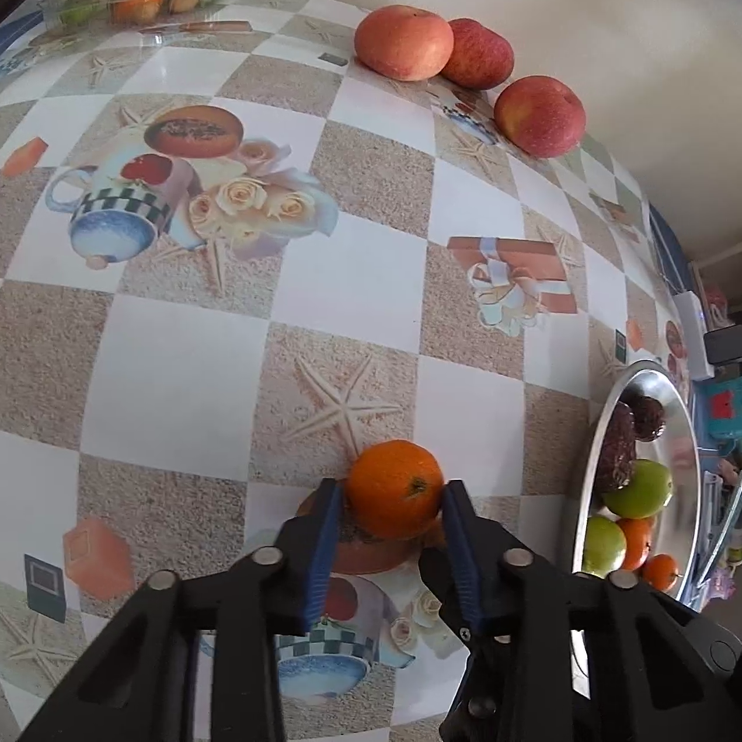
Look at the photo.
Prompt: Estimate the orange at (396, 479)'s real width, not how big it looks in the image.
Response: About 3.2 cm.

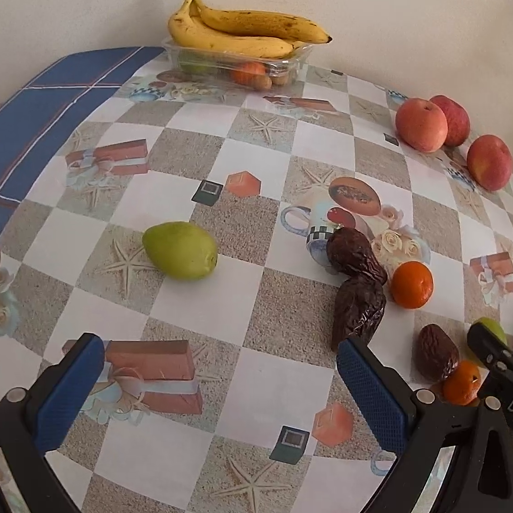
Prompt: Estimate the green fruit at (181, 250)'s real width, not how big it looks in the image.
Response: About 4.5 cm.

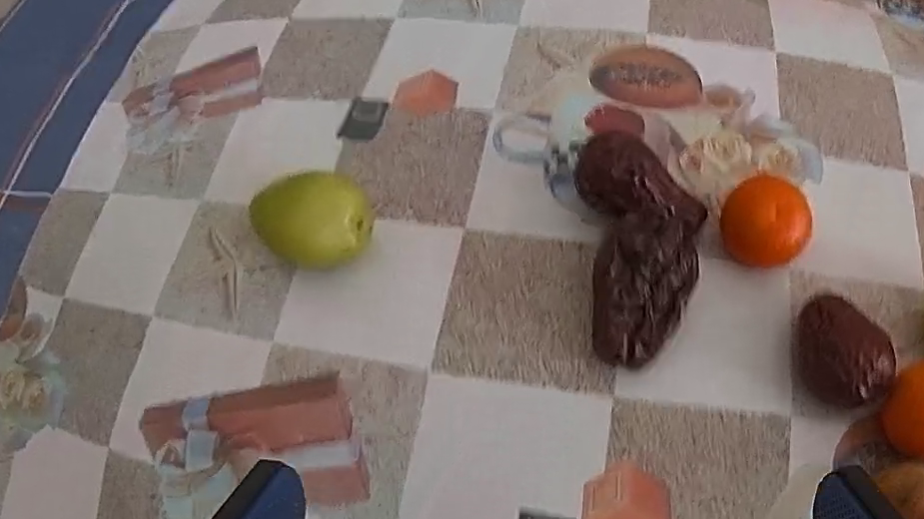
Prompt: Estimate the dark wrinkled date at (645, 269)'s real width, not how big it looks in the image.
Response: About 3.4 cm.

